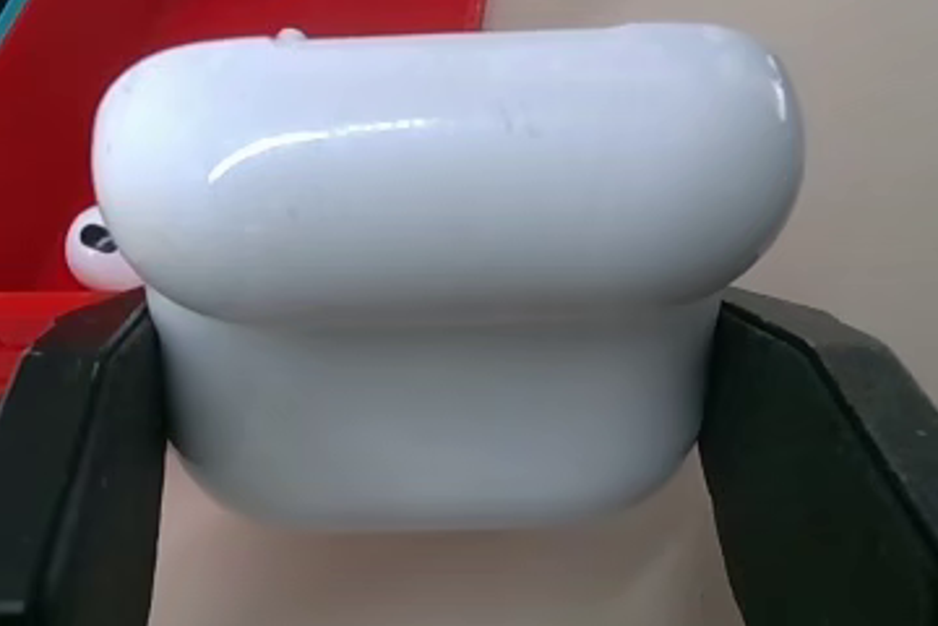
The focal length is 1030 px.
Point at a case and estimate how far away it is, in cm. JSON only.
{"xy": [449, 264], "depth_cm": 7.1}
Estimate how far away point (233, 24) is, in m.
0.21
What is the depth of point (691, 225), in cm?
6.9
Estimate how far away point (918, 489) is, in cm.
6.5
